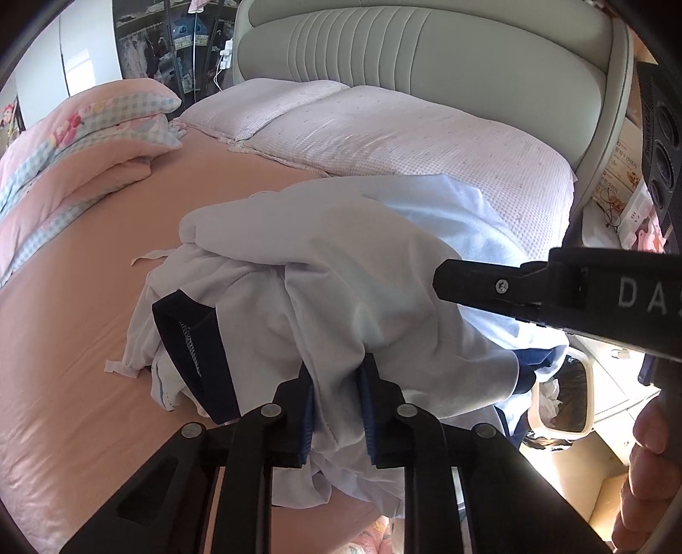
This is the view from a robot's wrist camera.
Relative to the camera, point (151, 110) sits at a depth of 17.2 inches.
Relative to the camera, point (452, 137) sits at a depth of 14.6 inches.
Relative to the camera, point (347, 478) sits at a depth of 5.8 inches.
